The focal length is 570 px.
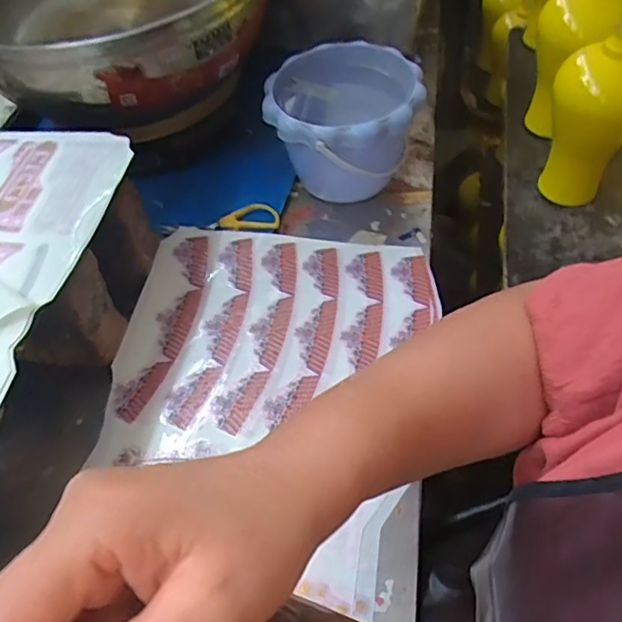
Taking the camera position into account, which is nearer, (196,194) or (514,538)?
(514,538)

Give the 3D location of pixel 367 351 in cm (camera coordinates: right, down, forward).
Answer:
(5.1, 3.6, 50.4)

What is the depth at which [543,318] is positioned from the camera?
0.313 metres

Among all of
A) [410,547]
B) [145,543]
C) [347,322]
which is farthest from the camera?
[347,322]

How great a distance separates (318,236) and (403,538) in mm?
304

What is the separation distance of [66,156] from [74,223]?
0.277 ft

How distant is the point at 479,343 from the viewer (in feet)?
0.980

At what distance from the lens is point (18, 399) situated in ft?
1.565

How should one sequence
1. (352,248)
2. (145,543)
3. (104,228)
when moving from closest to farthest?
(145,543)
(104,228)
(352,248)

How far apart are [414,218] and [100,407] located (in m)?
0.365

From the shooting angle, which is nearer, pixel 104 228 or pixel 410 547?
pixel 410 547

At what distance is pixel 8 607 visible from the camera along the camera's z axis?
15.2 centimetres

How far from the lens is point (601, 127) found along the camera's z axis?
0.583 metres

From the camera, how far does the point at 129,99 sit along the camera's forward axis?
51.4 cm

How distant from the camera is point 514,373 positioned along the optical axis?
304mm

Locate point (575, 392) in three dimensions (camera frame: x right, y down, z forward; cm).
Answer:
(13.6, 4.2, 29.1)

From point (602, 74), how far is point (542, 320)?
36.2cm

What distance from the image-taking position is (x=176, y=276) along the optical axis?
566 millimetres

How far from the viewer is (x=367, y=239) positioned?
0.587 m

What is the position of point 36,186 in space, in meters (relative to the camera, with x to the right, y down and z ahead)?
(-0.225, -0.102, 0.463)

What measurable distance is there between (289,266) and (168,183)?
178mm

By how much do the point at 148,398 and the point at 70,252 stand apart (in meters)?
0.147

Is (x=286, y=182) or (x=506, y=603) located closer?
(x=506, y=603)
